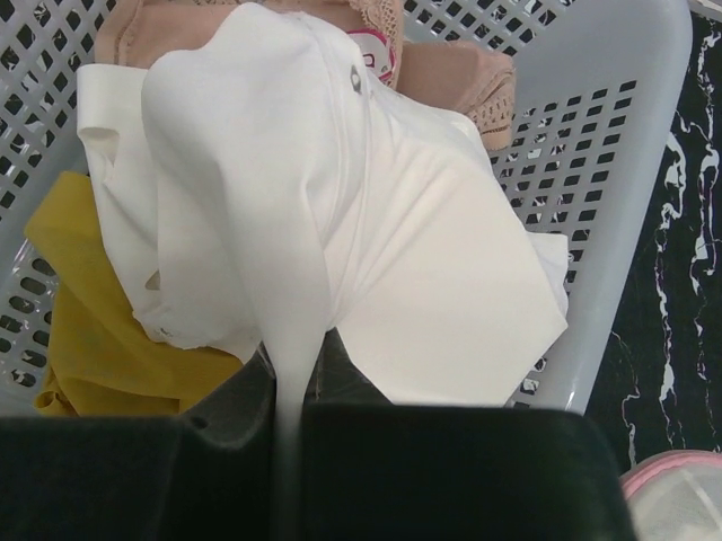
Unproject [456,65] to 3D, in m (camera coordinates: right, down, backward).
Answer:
(0.035, -0.077, -0.186)

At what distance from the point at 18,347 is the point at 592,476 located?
240 mm

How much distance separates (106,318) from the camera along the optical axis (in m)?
0.163

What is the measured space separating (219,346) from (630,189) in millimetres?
184

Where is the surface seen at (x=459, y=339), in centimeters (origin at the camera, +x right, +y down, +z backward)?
(3.2, 2.3, -16.2)

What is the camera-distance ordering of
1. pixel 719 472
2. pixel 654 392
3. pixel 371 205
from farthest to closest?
pixel 654 392 → pixel 719 472 → pixel 371 205

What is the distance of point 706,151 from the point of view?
41.0 centimetres

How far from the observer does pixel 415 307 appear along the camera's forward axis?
15.4cm

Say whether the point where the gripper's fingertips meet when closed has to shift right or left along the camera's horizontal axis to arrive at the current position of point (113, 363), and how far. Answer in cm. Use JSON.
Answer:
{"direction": "left", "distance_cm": 7.0}

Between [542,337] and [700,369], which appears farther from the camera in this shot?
[700,369]

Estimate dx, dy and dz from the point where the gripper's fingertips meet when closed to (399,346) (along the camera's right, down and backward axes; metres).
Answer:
(0.029, 0.004, -0.004)

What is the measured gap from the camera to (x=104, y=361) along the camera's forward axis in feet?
0.547

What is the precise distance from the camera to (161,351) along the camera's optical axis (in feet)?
0.546

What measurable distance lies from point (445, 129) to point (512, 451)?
145 millimetres

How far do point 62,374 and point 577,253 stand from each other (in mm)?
213

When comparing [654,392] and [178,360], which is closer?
[178,360]

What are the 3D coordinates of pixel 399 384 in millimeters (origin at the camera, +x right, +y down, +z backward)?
(12, 36, -152)

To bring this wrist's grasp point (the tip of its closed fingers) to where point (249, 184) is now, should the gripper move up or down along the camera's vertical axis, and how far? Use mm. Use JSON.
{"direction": "up", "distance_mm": 39}

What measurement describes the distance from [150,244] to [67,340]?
53 mm

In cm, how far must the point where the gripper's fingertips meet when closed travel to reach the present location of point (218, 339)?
2.9

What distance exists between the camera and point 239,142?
0.369ft

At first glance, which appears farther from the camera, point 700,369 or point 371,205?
point 700,369

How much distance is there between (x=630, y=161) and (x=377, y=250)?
14.6 cm

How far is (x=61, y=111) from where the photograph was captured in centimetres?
20.2

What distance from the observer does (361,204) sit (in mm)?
133

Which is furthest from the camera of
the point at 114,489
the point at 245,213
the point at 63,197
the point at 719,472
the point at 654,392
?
the point at 654,392

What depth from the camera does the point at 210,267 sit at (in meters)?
0.138
